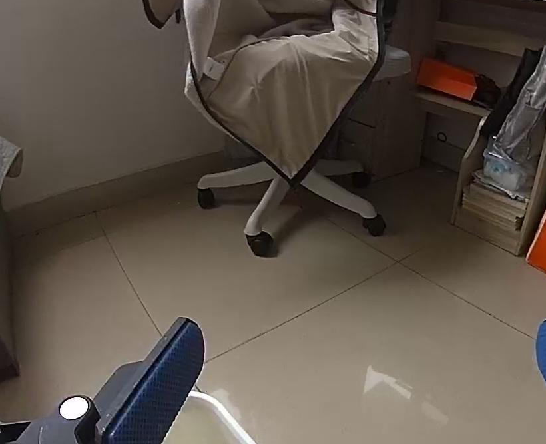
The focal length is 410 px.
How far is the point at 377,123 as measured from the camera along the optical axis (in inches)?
52.26

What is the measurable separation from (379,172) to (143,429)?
142.5cm

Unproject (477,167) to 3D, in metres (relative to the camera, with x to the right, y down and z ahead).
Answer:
(0.574, -0.157, 1.059)

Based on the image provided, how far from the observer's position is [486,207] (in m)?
1.040

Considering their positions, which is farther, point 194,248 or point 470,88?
point 470,88

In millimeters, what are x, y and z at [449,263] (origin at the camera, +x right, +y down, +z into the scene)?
(450, 111, 985)

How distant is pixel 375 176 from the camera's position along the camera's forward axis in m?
1.426

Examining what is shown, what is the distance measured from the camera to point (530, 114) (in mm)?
794

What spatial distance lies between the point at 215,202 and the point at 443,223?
0.706 metres

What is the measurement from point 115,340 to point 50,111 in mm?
704

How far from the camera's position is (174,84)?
1263 millimetres

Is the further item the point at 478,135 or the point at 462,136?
the point at 462,136

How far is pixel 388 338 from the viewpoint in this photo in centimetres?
77.8

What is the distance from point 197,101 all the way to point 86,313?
0.522m

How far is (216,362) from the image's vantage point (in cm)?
74.5

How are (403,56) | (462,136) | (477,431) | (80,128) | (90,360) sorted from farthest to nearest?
(462,136) > (80,128) > (403,56) > (90,360) > (477,431)

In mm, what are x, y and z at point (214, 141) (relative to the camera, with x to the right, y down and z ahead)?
(-216, -280, 1438)

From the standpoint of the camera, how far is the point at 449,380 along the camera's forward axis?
0.667 metres

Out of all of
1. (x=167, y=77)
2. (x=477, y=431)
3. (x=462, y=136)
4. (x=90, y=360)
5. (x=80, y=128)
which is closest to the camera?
(x=477, y=431)

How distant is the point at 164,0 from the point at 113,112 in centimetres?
39.9

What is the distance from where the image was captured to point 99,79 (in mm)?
1115

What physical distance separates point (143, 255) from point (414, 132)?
1.050m

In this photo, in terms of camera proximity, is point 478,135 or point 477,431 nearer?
point 477,431
